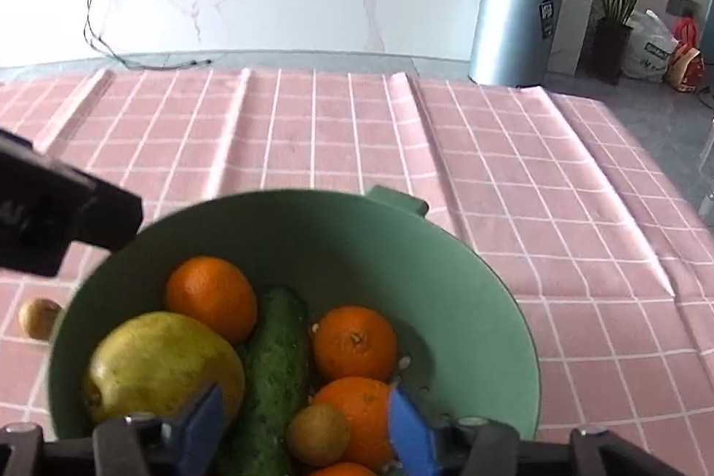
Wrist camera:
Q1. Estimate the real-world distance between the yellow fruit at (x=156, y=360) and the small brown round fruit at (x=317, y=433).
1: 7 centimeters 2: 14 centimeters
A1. 1

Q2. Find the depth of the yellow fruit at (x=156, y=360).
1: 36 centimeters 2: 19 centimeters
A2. 2

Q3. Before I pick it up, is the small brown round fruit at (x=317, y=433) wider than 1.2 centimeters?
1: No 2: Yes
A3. 2

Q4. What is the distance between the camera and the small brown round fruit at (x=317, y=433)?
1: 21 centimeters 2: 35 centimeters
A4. 1

